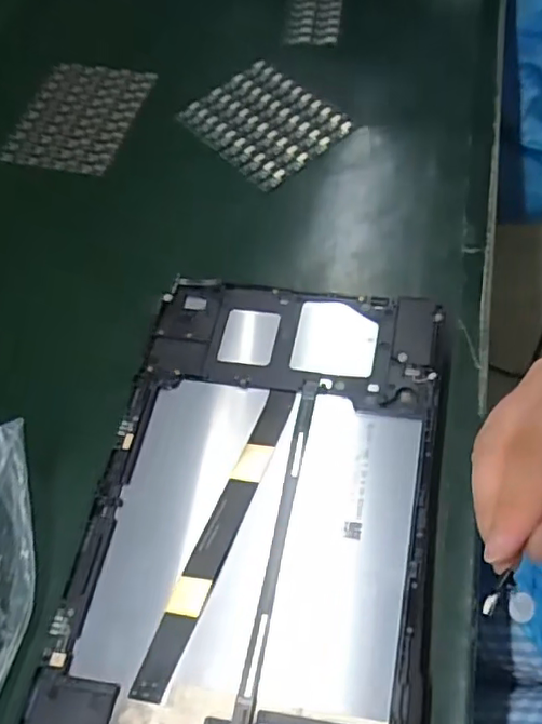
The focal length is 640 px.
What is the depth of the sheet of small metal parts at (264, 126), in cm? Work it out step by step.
Edge pixels: (177, 114), (352, 129)
Real size ≈ 12.0 cm
Apparent size = sqrt((352 - 177)^2 + (129 - 114)^2) = 176 px
Depth = focal length * real size / apparent size = 640 * 12.0 / 176 = 43.6 cm
